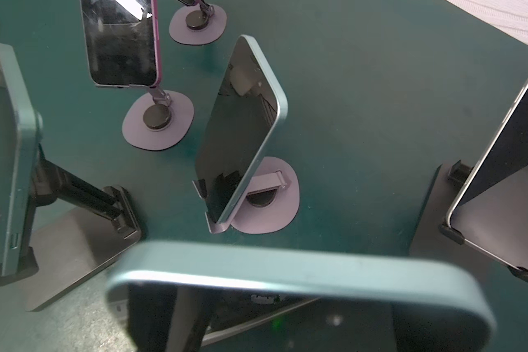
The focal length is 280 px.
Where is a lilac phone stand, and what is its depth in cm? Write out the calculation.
Pixel: (158, 119)
Endpoints: (148, 150), (167, 91)
Size in the image = √((167 - 148)² + (150 - 91)²) = 62 px
Physical size ≈ 7.2 cm
Depth = focal length × physical size / size in the image = 280 × 7.2 / 62 = 32.5 cm
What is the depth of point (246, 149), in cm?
19.3
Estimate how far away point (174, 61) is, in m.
0.383
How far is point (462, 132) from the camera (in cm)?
33.1
